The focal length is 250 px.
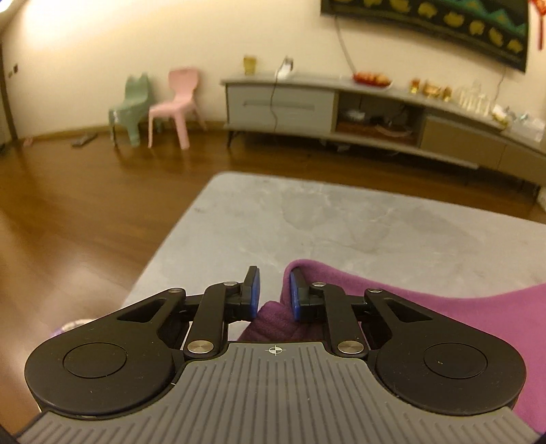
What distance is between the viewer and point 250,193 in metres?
0.38

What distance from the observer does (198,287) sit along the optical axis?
0.806ft

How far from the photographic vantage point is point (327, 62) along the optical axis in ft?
4.59

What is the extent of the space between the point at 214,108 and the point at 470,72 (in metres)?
1.88

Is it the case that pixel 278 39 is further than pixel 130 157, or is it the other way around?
pixel 130 157

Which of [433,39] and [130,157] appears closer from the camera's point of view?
[433,39]

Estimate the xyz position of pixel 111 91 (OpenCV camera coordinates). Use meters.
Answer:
(-1.577, -1.158, 1.806)

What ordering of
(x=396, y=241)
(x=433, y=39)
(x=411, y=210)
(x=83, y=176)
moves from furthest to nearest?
(x=83, y=176) > (x=433, y=39) > (x=411, y=210) > (x=396, y=241)

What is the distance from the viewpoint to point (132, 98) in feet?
5.63

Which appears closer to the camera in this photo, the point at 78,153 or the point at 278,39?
the point at 278,39

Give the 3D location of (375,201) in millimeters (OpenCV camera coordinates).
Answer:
(144, -21, 363)

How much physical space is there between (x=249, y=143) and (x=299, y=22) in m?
0.89

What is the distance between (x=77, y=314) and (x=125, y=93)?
1829 mm

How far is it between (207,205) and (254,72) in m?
1.51

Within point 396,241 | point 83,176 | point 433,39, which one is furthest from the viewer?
point 83,176

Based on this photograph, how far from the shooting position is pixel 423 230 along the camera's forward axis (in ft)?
1.03

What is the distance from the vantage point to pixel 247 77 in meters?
1.35

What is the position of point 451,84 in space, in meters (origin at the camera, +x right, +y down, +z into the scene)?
(1.136, -0.861, 1.240)

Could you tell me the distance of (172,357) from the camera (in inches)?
2.21

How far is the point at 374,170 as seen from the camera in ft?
4.56

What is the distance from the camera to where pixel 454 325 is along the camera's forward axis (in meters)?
0.06

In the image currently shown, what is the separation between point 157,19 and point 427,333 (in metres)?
2.24

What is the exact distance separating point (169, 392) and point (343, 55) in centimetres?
172.5
